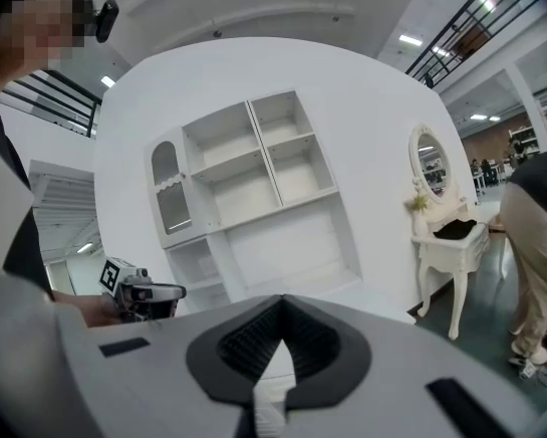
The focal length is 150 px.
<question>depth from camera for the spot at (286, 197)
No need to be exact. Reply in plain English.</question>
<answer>Maybe 38 in.</answer>
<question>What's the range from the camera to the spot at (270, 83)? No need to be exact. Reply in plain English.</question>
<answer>Estimated at 37 in.</answer>
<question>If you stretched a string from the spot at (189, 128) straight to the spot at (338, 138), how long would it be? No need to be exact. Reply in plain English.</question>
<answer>Looks like 38 in.</answer>
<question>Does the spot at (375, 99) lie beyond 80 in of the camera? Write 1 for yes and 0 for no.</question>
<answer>0</answer>
